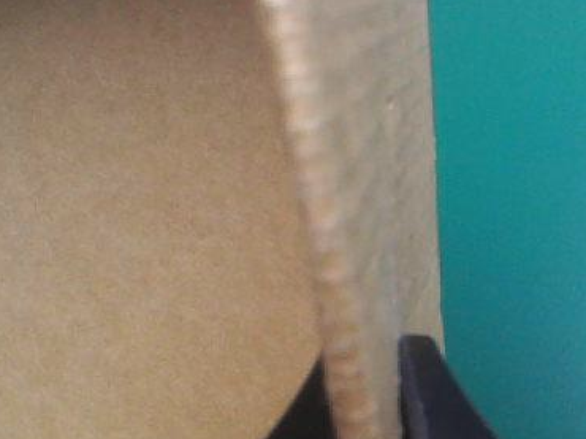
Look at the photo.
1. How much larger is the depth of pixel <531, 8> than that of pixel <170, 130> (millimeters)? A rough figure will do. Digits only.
297
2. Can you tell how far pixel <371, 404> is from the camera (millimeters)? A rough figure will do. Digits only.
87
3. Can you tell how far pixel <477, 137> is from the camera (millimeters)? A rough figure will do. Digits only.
480
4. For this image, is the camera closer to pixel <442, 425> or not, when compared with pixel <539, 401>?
Yes
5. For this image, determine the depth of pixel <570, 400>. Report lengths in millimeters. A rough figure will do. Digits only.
385
